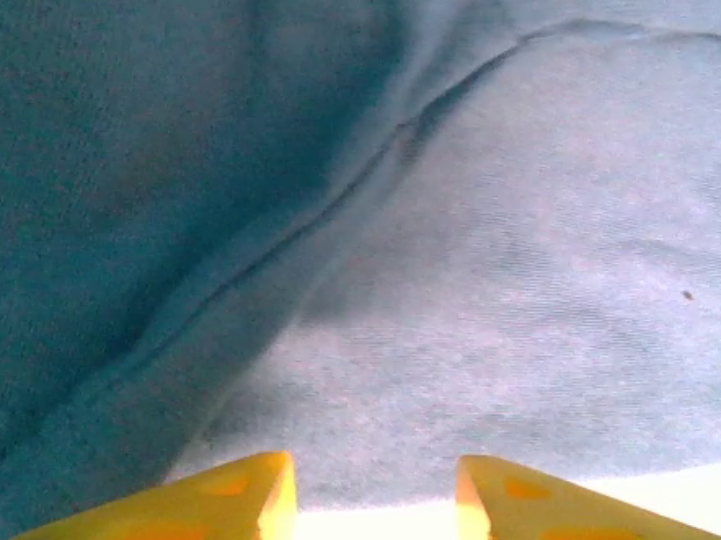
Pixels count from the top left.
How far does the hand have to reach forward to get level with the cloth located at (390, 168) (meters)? 0.032 m
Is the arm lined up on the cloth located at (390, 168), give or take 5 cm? yes
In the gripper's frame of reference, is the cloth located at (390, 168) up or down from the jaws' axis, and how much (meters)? up: 0.038 m
